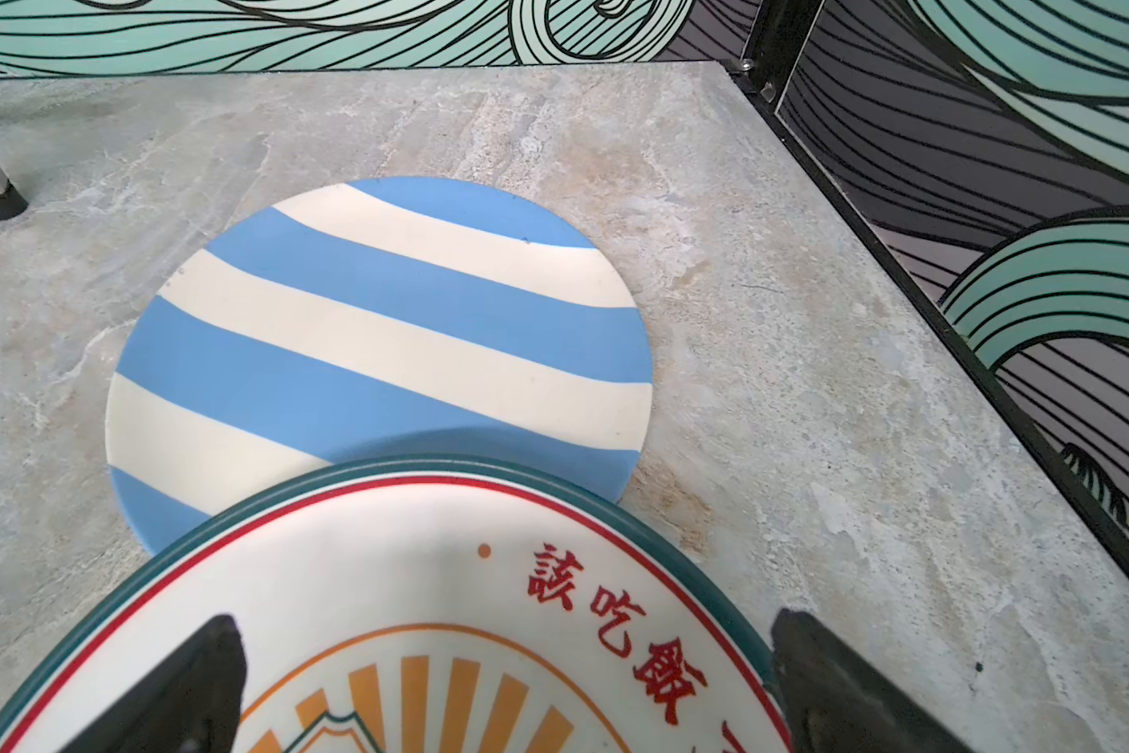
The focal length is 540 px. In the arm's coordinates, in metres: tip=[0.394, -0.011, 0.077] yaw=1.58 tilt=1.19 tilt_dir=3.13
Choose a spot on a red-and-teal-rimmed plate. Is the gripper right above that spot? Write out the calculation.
Red-and-teal-rimmed plate: pixel (502, 660)
Spot straight below the gripper: (486, 708)
Offset right in the image ≈ 0.004 m
Offset up in the image ≈ 0.010 m
Image right, in the arm's axes = (cos(yaw), sin(yaw)) = (cos(1.58), sin(1.58)) = (-0.009, 1.000)
Image up, in the arm's axes = (-sin(yaw), cos(yaw)) = (-1.000, -0.009)
Move = offset right · image right + offset up · image up = 0.004 · (-0.009, 1.000) + 0.010 · (-1.000, -0.009) = (-0.010, 0.004) m
Goal = tip + move = (0.394, -0.011) + (-0.010, 0.004) = (0.384, -0.007) m
Length of the move = √((-0.010)² + 0.004²) = 0.011 m
Lined up (within 0.02 m)? 0.011 < 0.02, so yes
